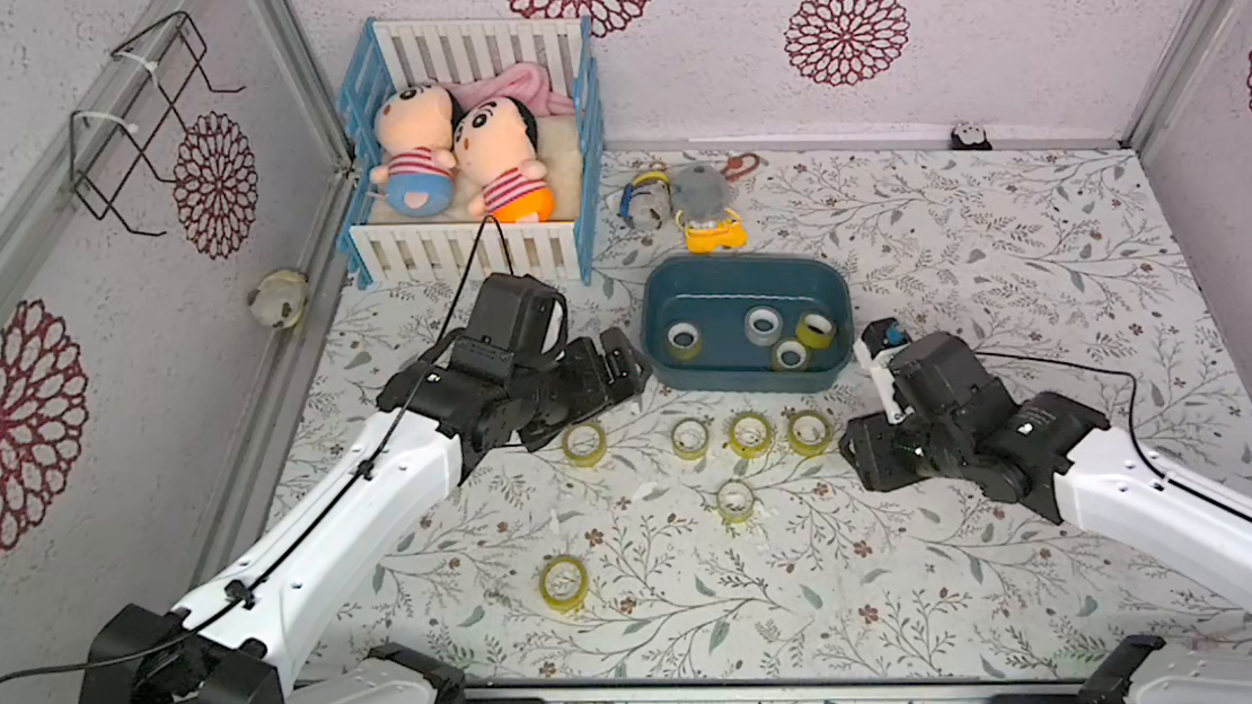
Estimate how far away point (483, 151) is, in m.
1.048
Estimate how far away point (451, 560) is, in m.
0.864
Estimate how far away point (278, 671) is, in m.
0.428
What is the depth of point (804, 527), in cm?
88.9
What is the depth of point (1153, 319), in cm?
105.2
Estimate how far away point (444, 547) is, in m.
0.875
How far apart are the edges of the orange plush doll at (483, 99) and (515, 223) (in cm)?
15.7
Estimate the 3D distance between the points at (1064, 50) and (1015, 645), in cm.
76.9
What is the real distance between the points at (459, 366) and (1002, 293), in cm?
72.1
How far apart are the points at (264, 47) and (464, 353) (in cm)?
67.3
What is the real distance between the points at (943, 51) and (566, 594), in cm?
84.2
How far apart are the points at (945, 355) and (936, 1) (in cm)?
62.9
